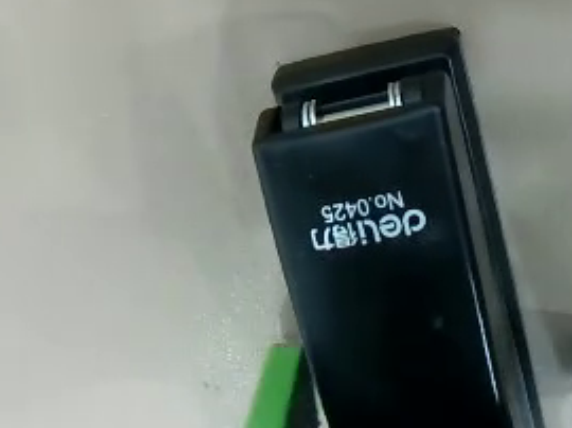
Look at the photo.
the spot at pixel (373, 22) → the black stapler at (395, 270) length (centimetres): 4.5
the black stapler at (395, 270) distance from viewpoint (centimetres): 10.8
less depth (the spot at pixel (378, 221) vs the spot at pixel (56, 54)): spot at pixel (378, 221)
